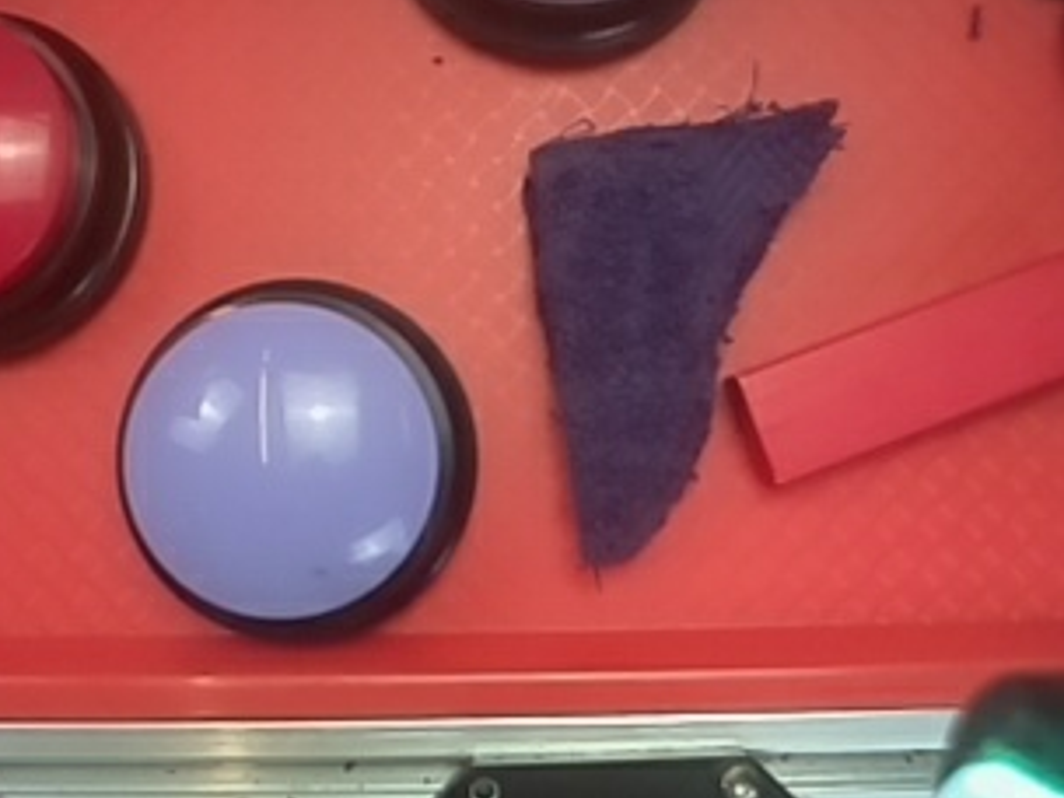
If the red block at (925, 372) is handed over to where the lavender-blue button at (288, 446) sits, which way does it travel in the image, left or right? Left.
If I tell you to grab whichever is farther left in the image, which do you take, the lavender-blue button at (288, 446) or the red block at (925, 372)? The lavender-blue button.
